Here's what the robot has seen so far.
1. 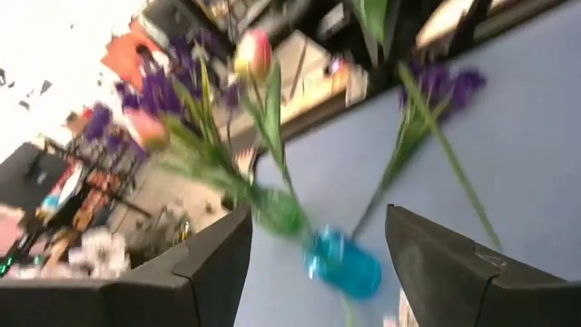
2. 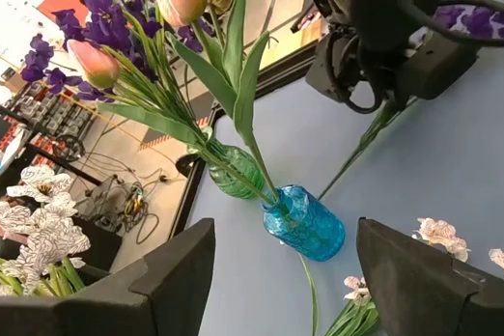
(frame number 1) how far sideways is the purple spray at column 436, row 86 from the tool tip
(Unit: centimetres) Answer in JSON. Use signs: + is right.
{"right_cm": 20.4}

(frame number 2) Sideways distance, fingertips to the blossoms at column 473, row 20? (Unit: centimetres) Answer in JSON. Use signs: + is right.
{"right_cm": 23.0}

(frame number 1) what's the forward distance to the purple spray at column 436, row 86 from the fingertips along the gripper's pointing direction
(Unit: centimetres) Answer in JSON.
{"estimate_cm": 35.9}

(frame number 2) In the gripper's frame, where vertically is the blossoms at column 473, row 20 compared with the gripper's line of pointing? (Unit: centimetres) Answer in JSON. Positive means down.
{"down_cm": -10.1}

